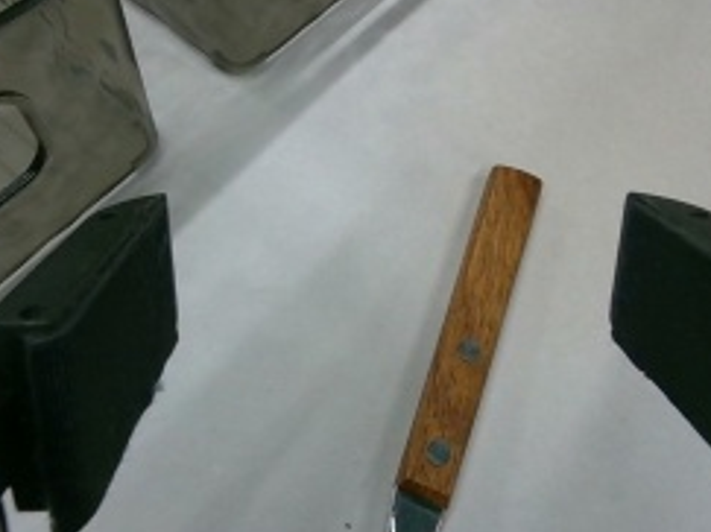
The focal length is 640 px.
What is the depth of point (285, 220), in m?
0.19
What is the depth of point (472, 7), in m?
0.24
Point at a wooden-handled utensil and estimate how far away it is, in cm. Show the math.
Position in the image: (472, 320)
Edges: (437, 347), (490, 363)
Apparent size = √((490 - 437)² + (363 - 347)²) = 55 px
Actual size ≈ 1.4 cm
Distance = focal length × actual size / apparent size = 640 × 1.4 / 55 = 16.3 cm
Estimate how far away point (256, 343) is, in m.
0.17
